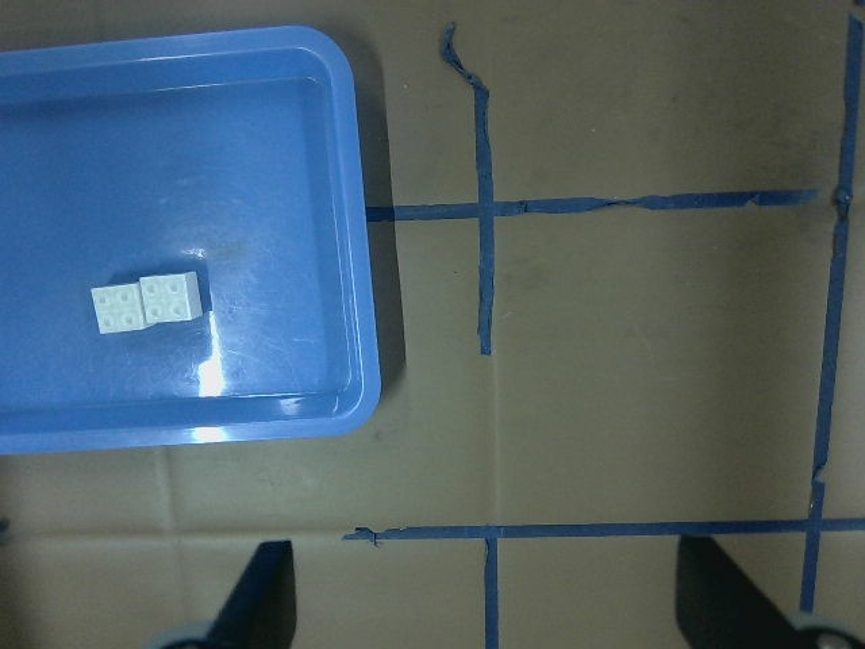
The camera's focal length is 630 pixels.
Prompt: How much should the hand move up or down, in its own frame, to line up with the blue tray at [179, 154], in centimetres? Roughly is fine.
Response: The gripper should go 14 centimetres up.

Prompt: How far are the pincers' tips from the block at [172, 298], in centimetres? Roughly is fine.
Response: Distance is 34 centimetres.

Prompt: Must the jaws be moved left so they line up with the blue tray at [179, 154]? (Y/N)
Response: Y

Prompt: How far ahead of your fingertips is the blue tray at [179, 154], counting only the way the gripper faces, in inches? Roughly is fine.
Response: 11 inches from the fingertips.

